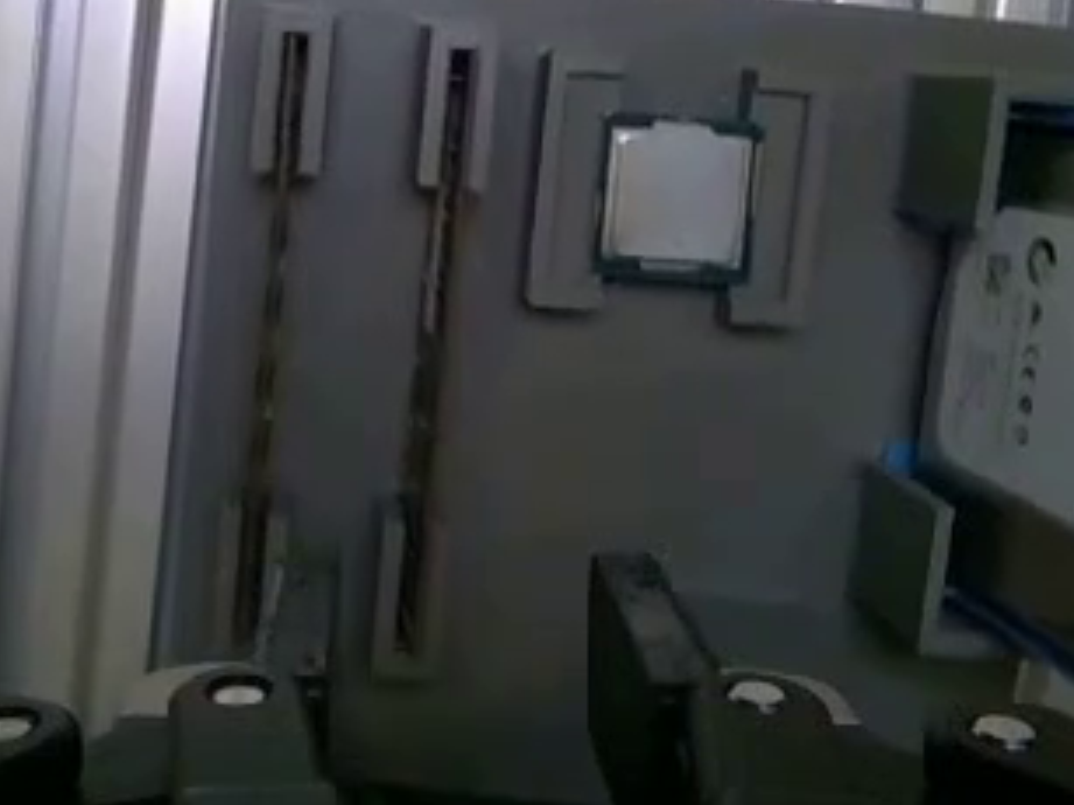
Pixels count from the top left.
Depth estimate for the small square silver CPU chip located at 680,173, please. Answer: Roughly 30.7 centimetres
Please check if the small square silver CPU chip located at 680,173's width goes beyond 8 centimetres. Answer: No
